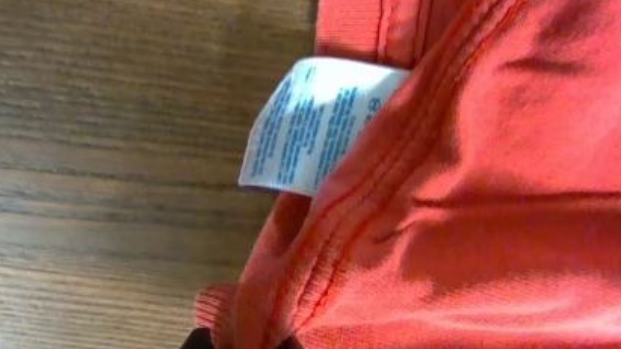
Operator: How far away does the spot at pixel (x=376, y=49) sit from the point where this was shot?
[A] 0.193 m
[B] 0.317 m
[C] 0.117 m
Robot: C
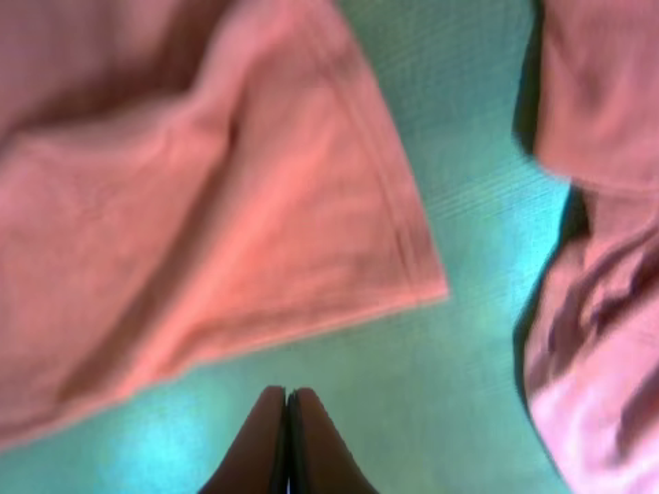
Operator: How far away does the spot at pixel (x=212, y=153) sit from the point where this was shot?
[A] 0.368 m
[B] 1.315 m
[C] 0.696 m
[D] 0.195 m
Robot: D
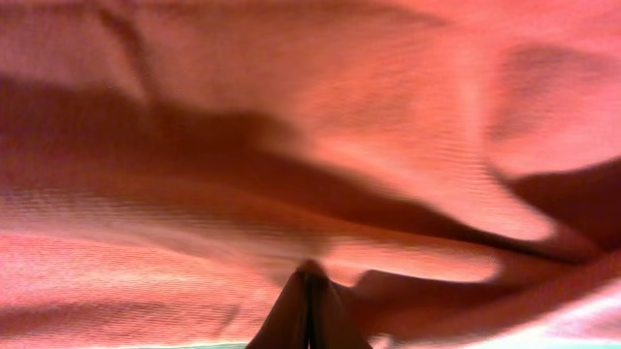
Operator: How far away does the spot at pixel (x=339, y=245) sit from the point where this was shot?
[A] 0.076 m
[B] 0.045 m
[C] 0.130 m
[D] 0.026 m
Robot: A
